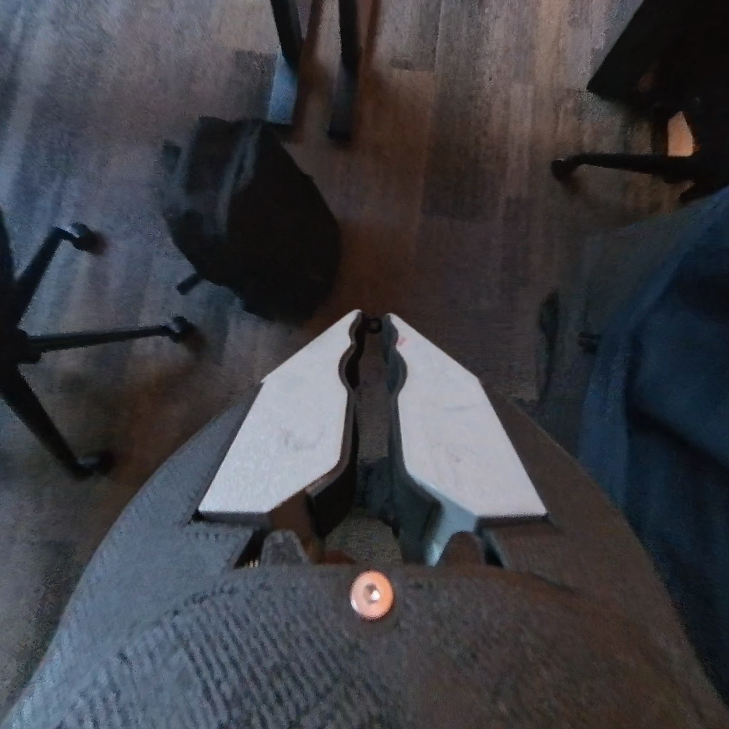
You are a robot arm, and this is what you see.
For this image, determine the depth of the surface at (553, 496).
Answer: Around 67 mm.
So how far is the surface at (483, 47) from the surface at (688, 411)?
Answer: Approximately 1432 mm.
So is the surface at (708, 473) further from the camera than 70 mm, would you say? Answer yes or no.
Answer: yes
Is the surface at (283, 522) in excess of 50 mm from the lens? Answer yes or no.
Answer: yes
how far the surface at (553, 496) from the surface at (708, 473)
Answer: Around 157 mm.
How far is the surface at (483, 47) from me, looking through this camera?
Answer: The depth is 1094 mm.
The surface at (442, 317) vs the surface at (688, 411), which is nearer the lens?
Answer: The nearer one is the surface at (688, 411).
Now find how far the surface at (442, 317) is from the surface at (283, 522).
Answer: The distance is about 973 mm.
